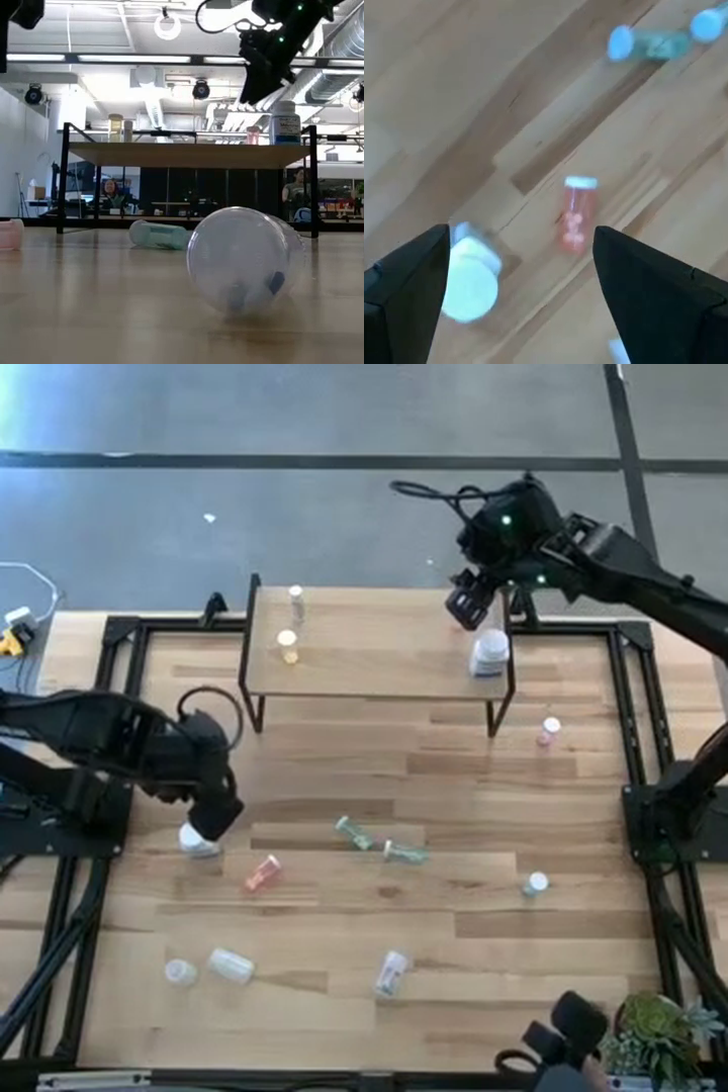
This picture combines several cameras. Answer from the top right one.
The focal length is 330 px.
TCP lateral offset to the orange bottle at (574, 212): 2.2 inches to the right.
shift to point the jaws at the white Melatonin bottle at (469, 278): 1.1 inches to the left / 2.6 inches down.
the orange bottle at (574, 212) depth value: 11.4 inches.
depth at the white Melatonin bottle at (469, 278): 7.8 inches.
